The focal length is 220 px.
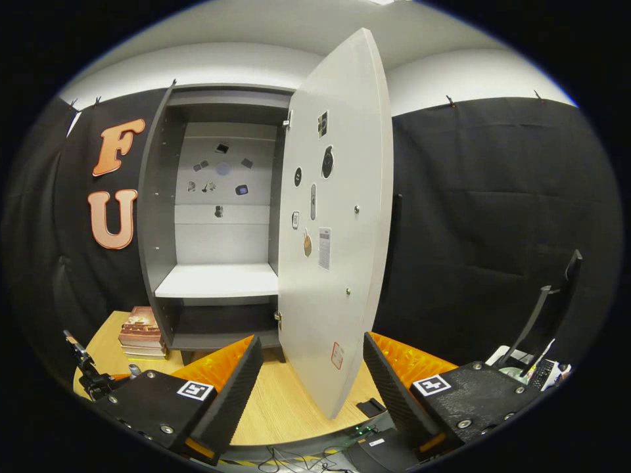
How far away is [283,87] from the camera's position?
1.619ft

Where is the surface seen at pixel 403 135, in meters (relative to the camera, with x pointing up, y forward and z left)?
(0.768, 1.177, -0.593)

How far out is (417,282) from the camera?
1.094m

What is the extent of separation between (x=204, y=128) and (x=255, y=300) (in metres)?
0.884

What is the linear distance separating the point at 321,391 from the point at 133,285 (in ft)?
3.235

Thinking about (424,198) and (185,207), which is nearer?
(185,207)

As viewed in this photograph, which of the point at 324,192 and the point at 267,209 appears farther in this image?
the point at 267,209

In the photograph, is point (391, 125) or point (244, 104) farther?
point (244, 104)

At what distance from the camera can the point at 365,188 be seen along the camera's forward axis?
21.0 cm

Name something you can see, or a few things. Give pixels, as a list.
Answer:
- black cloth booth wall (491, 197)

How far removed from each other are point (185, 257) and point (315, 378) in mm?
670

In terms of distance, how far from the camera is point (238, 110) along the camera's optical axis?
21.13 inches

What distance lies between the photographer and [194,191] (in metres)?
0.693

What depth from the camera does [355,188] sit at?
0.747 feet

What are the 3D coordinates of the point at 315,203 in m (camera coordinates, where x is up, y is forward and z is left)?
(0.059, 0.335, -0.001)

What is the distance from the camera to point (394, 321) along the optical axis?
118.9cm

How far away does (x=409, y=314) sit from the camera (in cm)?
110.7

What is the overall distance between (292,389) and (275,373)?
0.106 metres
